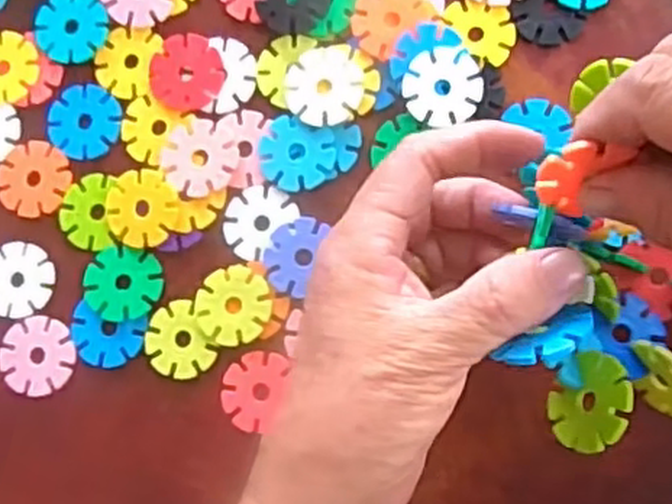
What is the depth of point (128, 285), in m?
0.338
